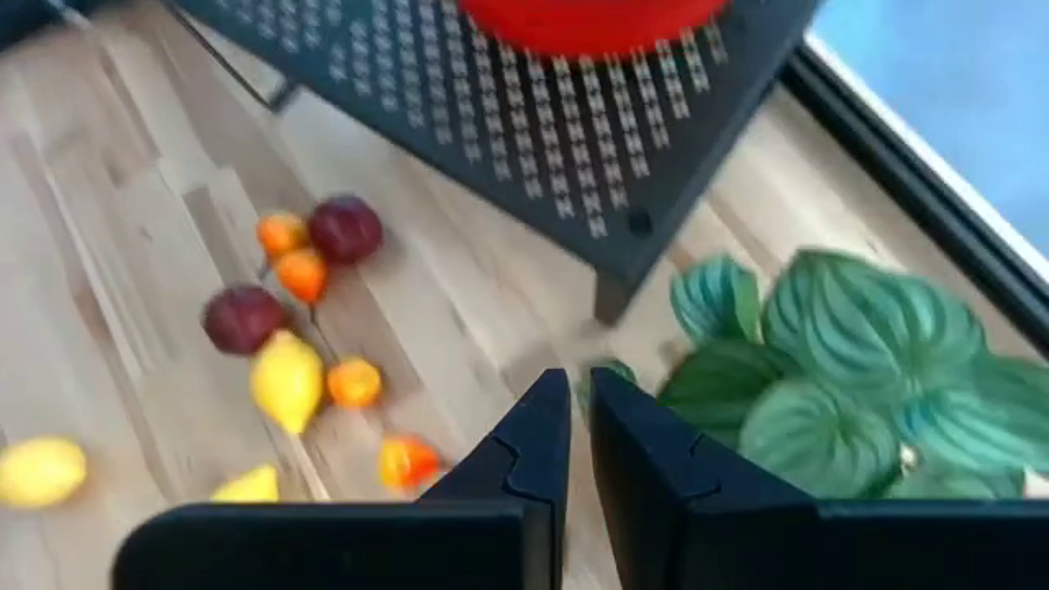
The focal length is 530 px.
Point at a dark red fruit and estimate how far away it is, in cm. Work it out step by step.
Pixel: (345, 223)
Endpoints: (325, 200), (363, 257)
Span in pixels = √((363 − 325)² + (257 − 200)²) = 69 px
Actual span ≈ 4.3 cm
Distance = focal length × actual span / span in pixels = 530 × 4.3 / 69 = 33.0 cm
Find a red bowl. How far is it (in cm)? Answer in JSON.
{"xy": [551, 27], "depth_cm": 19.7}
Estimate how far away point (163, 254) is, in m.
0.389
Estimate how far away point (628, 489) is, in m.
0.076
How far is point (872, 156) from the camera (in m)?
0.337
